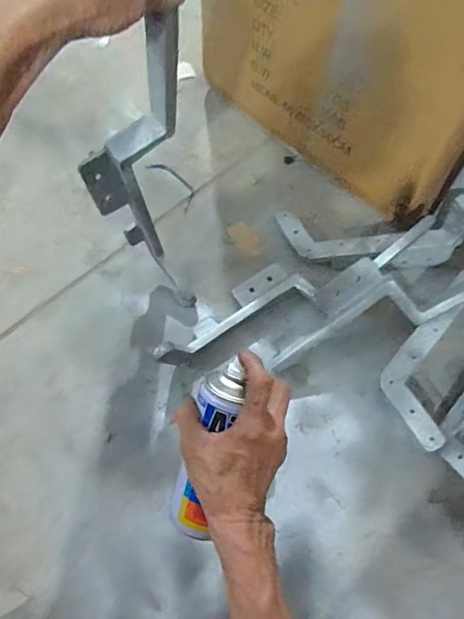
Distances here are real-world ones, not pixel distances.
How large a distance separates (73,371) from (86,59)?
0.745m

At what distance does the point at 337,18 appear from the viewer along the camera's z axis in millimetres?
715

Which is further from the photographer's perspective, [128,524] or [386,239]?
[386,239]

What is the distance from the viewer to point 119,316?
2.672 ft

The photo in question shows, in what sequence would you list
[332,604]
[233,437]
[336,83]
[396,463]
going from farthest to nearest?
[336,83], [396,463], [332,604], [233,437]

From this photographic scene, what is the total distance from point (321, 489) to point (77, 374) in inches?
16.50

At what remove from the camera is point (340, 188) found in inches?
36.84

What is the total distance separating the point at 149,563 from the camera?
0.618 m

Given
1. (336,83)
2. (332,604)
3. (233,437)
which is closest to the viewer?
(233,437)

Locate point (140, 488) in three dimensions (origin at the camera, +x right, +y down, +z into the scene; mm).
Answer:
(-132, 256, 666)

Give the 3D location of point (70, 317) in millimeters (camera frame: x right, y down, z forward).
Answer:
(-285, 15, 813)

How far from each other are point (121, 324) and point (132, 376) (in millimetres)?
100

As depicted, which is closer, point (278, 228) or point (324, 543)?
point (324, 543)

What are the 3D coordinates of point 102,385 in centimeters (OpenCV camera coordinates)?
(-21.1, 12.3, 75.4)

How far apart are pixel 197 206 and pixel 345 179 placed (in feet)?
0.935

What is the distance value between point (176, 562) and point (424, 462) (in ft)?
1.215

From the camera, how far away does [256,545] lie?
0.382 m

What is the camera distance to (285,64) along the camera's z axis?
876 mm

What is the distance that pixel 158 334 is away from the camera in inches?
31.09

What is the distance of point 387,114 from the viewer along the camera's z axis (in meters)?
0.765

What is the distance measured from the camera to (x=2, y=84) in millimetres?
290

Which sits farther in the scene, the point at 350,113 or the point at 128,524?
the point at 350,113

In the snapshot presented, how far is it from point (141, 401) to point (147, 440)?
0.212 feet
